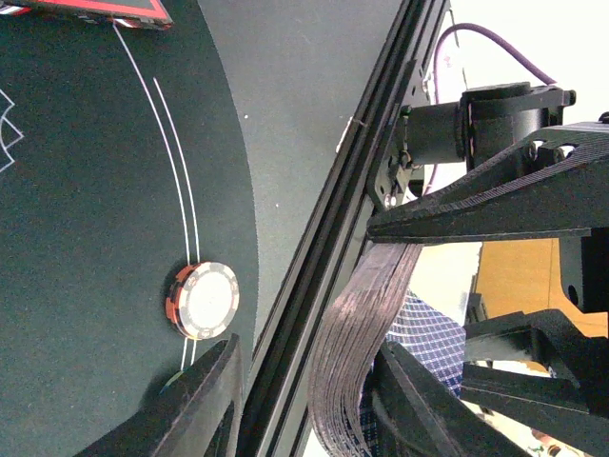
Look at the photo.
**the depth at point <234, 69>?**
about 0.216 m

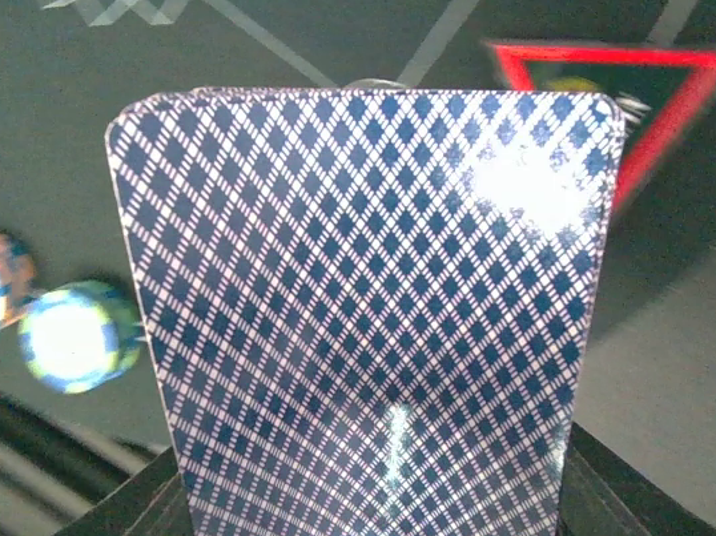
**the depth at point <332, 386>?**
about 0.071 m

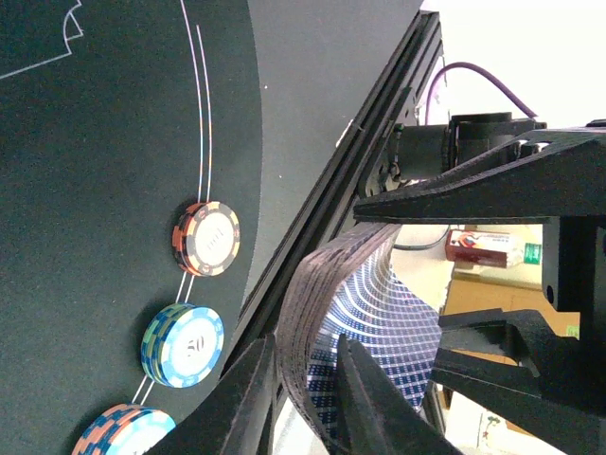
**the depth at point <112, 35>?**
about 0.153 m

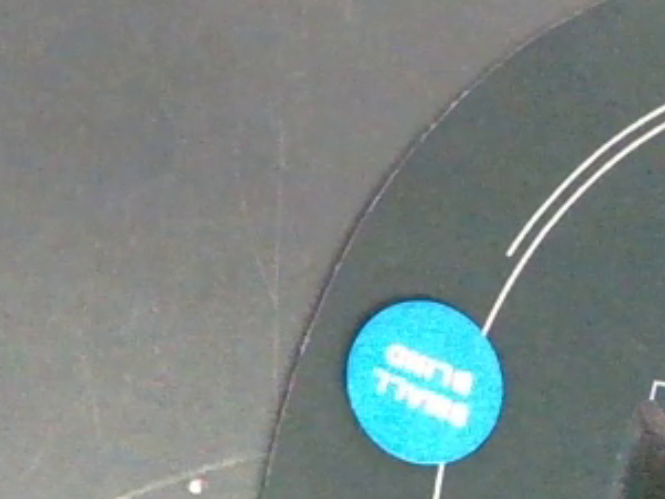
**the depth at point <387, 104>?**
about 0.299 m

